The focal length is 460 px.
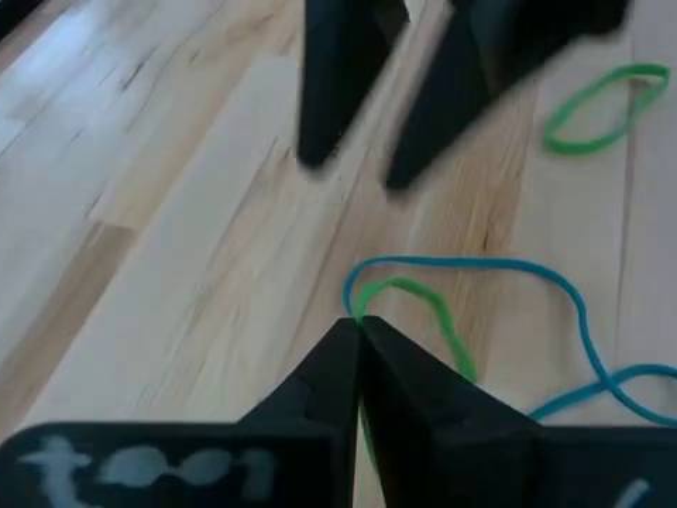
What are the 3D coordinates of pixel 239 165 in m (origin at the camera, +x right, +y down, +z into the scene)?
(-0.055, -0.048, 0.249)

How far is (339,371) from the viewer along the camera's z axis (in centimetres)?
7.6

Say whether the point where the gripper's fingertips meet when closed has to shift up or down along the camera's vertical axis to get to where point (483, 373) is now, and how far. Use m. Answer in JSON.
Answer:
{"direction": "down", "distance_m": 0.025}

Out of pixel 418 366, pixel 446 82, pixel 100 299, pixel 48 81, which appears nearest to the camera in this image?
pixel 418 366

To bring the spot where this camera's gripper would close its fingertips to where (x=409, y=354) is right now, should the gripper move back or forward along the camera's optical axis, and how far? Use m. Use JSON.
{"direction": "back", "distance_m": 0.025}

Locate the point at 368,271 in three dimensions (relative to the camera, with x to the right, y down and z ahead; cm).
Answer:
(1.3, 0.8, 20.5)

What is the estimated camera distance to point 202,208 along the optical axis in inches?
9.30

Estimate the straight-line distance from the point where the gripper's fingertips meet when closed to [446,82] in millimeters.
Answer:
63

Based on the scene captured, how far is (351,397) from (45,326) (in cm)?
20.0

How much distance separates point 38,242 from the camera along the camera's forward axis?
9.37 inches

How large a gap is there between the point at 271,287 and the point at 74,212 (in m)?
0.128

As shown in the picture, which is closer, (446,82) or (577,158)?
(446,82)

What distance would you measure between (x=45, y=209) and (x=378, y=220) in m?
0.187

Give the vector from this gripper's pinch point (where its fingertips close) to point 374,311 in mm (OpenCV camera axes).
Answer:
(9, 4, 85)

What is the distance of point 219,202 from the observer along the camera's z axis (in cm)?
23.7

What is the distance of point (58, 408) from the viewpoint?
187 millimetres

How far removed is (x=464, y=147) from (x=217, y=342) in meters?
0.154

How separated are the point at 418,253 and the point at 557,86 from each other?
130mm

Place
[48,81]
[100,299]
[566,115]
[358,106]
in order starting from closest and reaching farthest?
[358,106]
[100,299]
[566,115]
[48,81]

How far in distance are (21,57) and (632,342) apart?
16.90 inches

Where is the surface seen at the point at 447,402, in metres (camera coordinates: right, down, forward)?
(0.016, 0.021, 0.066)

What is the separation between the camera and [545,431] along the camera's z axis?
1.51 inches

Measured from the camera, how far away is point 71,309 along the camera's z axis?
0.698 ft

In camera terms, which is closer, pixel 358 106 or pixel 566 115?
pixel 358 106

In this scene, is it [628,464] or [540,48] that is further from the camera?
[540,48]

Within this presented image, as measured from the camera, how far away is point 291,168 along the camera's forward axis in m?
0.243

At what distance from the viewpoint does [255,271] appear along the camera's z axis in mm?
212
